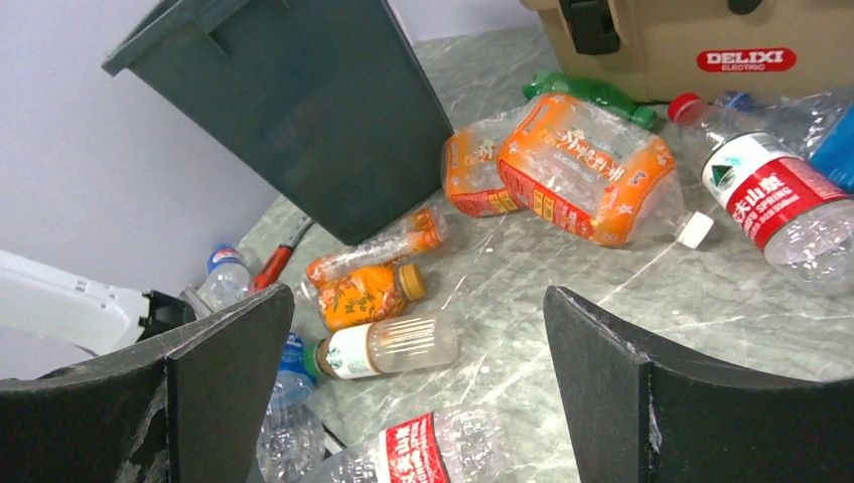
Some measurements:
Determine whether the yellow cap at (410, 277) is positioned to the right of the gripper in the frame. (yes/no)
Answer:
No.
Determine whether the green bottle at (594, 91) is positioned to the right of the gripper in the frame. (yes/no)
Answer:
Yes.
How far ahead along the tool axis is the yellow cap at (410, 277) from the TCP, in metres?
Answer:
About 0.196 metres.
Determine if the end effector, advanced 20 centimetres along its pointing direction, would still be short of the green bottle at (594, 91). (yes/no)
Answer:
Yes.
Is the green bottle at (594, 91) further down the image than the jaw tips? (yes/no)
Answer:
No.
